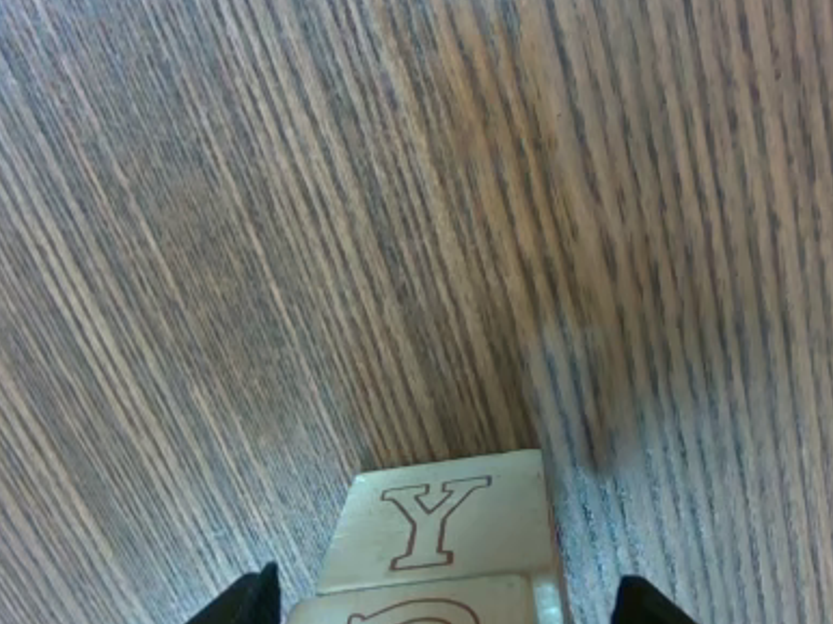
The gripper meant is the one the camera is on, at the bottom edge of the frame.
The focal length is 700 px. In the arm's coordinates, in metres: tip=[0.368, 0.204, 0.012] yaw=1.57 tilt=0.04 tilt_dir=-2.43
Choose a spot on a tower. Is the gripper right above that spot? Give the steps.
Tower: pixel (434, 616)
Spot straight below the gripper: (447, 512)
Offset right in the image ≈ -0.001 m
Offset up in the image ≈ 0.011 m, after correcting for the viewing angle (in raw pixels, the point is below the landing spot)
Image right, in the arm's axes = (cos(yaw), sin(yaw)) = (cos(1.57), sin(1.57)) = (0.001, 1.000)
Image up, in the arm's axes = (-sin(yaw), cos(yaw)) = (-1.000, 0.001)
Move = offset right × image right + offset up × image up = -0.001 × (0.001, 1.000) + 0.011 × (-1.000, 0.001) = (-0.011, -0.001) m
New position = tip + move = (0.368, 0.204) + (-0.011, -0.001) = (0.357, 0.203) m
Distance to move = √((-0.011)² + (-0.001)²) = 0.011 m
Lined up (within 0.02 m)? 0.011 < 0.02, so yes
